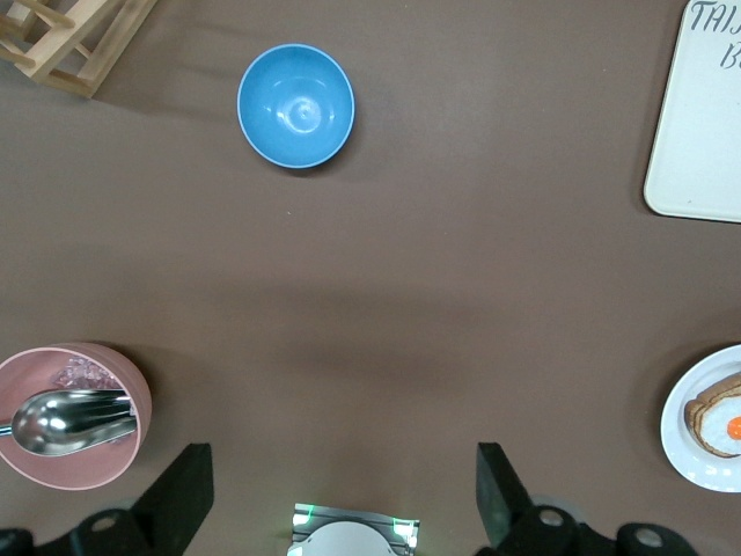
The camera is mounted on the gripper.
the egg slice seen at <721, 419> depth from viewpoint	60.7 cm
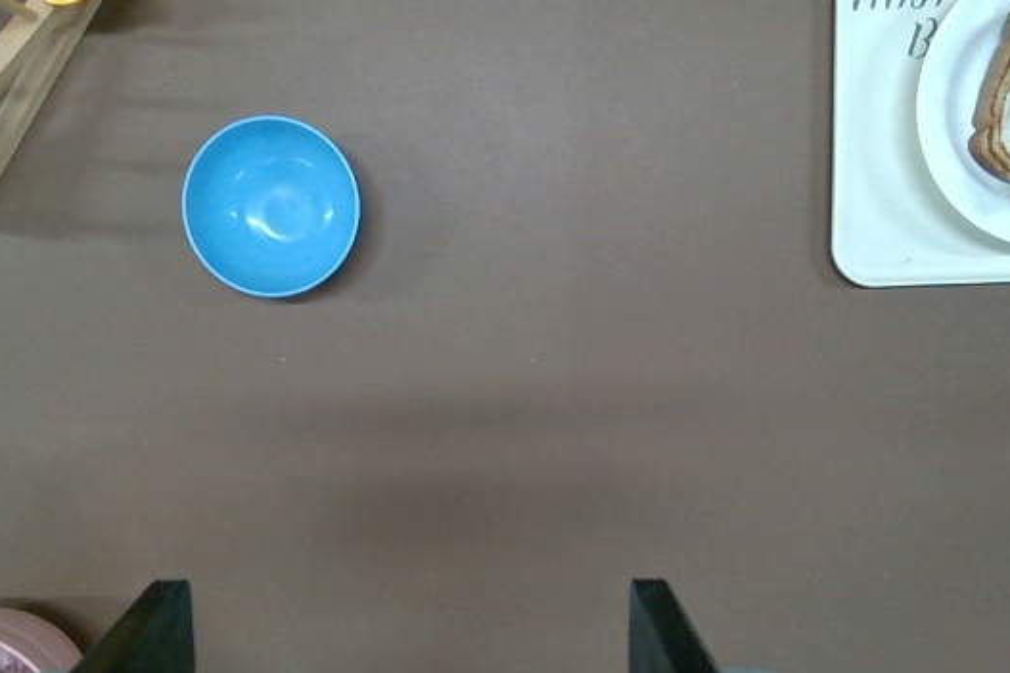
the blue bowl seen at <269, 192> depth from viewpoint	59.5 cm
